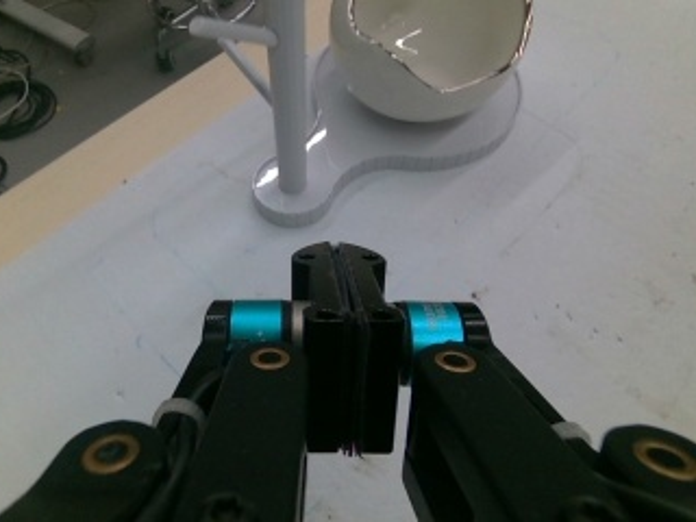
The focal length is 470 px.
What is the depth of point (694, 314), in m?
0.30
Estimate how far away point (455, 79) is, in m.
0.37
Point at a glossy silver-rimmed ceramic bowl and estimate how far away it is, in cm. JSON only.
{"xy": [429, 53], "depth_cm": 37.7}
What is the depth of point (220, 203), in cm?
35.4
